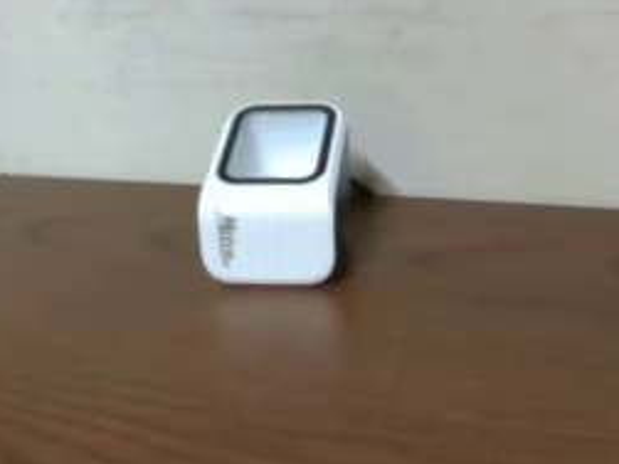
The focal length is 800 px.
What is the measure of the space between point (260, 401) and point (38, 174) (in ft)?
1.392

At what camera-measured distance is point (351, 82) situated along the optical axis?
23.95 inches

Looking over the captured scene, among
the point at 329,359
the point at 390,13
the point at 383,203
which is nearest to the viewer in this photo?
the point at 329,359

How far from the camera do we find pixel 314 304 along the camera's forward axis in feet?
1.615

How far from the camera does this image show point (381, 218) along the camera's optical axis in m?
0.599

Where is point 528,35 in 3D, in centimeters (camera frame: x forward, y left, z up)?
(55.1, -15.1, 13.4)

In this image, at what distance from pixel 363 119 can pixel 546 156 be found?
139 millimetres

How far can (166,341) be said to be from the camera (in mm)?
468

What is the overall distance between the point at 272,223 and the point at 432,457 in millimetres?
189

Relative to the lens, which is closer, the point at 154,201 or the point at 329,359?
the point at 329,359

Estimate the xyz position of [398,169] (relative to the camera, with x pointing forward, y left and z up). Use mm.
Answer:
(625, -70, 48)

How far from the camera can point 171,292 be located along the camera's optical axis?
1.710 ft

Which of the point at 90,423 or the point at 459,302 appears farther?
the point at 459,302

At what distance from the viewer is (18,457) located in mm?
384

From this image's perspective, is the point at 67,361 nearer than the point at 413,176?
Yes

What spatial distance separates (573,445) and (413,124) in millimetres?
310

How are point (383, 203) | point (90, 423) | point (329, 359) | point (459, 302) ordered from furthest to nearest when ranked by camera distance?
1. point (383, 203)
2. point (459, 302)
3. point (329, 359)
4. point (90, 423)

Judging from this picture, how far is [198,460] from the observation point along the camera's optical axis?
0.371m

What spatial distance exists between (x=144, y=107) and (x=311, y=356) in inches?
12.67

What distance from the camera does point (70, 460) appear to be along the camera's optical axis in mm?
380

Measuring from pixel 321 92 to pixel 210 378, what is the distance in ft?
0.892

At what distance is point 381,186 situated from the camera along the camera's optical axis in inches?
25.06

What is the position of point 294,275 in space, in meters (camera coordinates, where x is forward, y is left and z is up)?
(0.503, 0.008, -0.028)
